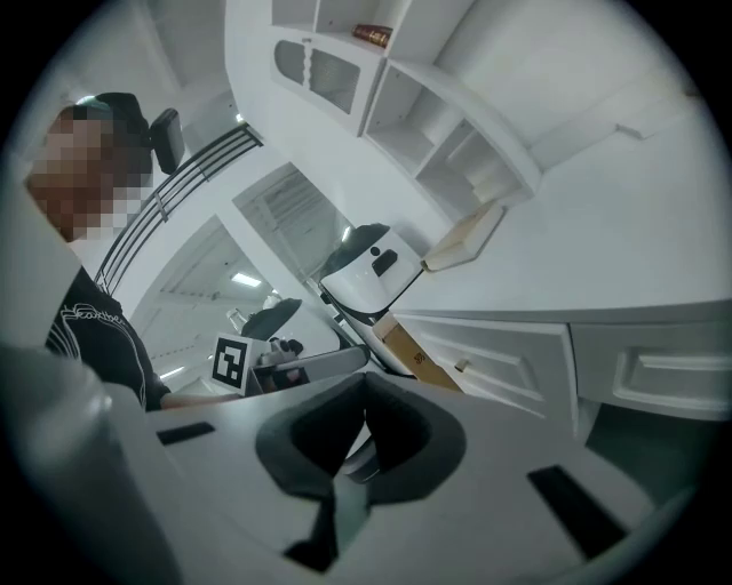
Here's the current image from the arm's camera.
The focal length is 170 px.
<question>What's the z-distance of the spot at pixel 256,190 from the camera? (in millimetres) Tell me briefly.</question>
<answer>Close to 1526 millimeters.</answer>
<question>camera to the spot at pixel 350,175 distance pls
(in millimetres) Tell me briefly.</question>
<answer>1077 millimeters from the camera.</answer>
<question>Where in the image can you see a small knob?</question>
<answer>463,365</answer>
